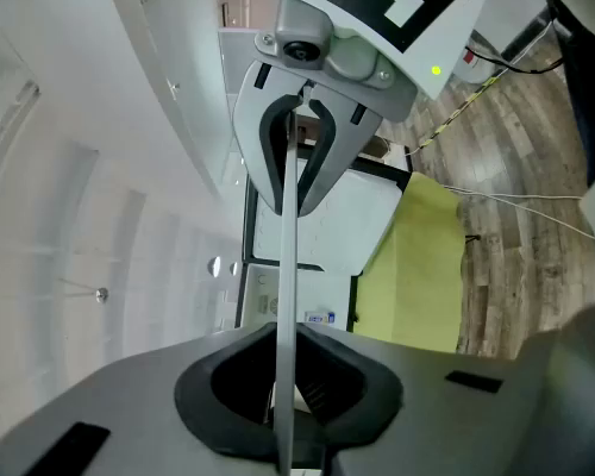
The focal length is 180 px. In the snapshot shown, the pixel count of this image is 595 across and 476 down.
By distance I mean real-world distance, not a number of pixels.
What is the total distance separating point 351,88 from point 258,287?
860 mm

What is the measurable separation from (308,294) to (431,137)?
1.614m

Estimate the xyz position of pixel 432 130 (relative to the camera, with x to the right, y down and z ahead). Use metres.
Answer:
(1.169, -0.909, 1.213)

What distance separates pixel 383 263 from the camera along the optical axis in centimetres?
60.9

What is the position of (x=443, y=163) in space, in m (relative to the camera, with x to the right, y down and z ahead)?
(1.135, -0.566, 1.135)

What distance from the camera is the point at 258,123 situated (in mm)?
107

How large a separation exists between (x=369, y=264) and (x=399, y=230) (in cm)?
18.5

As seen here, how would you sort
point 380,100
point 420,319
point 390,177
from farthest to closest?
point 420,319
point 390,177
point 380,100

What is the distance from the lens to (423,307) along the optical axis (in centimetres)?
53.6

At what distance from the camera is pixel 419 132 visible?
1356 mm

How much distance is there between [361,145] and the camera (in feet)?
0.370

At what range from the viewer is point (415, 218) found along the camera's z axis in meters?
0.590

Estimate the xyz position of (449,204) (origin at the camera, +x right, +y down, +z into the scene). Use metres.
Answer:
(0.620, -0.135, 0.614)

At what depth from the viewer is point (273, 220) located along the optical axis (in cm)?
53.9

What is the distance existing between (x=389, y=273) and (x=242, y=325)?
557mm

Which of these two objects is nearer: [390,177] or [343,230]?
[390,177]

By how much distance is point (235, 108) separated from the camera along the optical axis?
0.102 metres

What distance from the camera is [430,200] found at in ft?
1.988

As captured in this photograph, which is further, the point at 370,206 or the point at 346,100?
the point at 370,206

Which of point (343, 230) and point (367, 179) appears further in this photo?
point (343, 230)

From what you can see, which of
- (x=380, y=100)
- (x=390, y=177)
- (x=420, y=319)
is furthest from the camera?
(x=420, y=319)

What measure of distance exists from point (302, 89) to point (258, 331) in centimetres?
15.4

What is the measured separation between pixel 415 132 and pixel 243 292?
193.8cm
